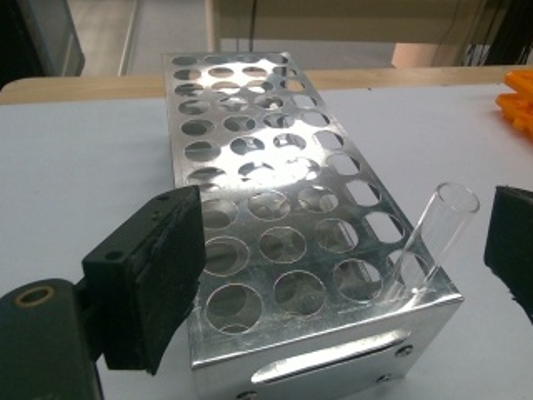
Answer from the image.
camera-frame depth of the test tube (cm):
11
